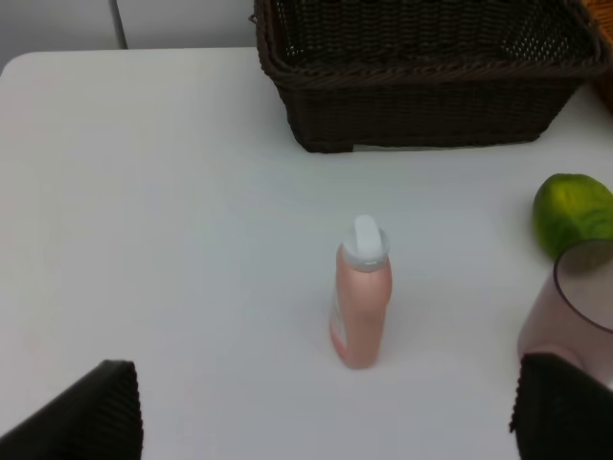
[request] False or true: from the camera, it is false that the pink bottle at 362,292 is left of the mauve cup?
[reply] false
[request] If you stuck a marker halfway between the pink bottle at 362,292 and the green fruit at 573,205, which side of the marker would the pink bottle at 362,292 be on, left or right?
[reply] left
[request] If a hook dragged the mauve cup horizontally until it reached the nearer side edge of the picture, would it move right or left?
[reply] right
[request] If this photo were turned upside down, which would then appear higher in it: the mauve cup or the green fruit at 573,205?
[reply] the mauve cup
